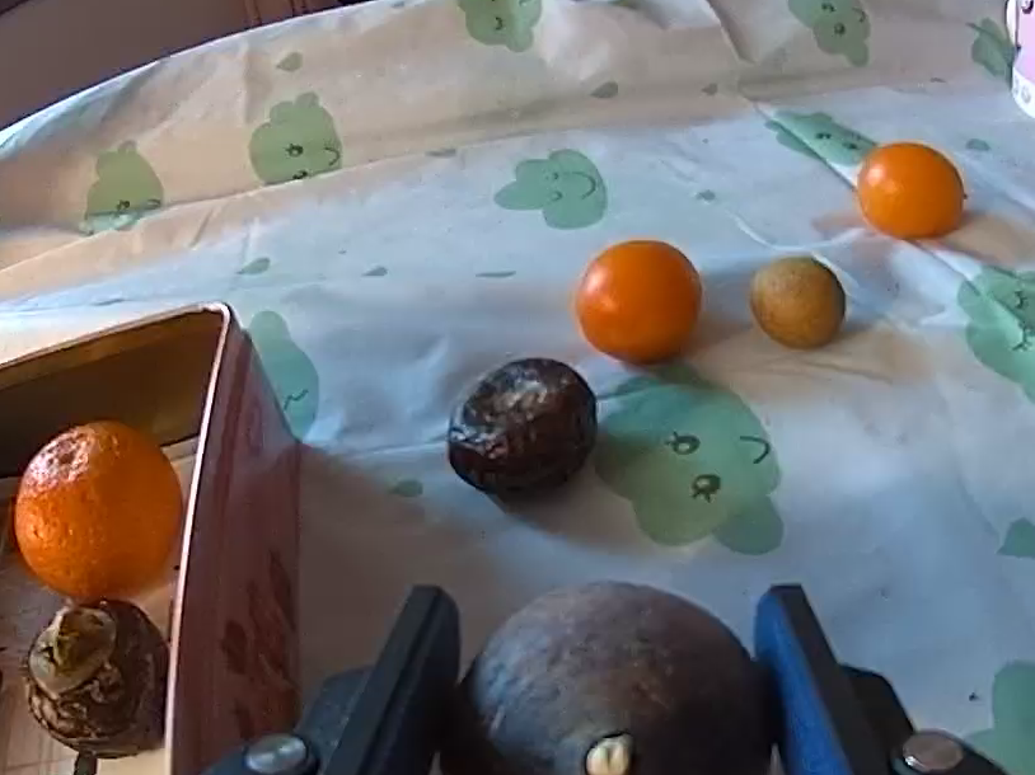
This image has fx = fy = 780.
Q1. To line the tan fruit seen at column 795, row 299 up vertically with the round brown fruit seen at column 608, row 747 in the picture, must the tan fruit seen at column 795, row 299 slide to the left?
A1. Yes.

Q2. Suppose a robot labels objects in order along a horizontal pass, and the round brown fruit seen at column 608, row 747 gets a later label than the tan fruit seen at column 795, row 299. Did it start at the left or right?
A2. Right.

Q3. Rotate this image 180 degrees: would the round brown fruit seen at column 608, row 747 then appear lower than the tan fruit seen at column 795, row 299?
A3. No.

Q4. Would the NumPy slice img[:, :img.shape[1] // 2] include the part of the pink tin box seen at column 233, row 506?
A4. Yes.

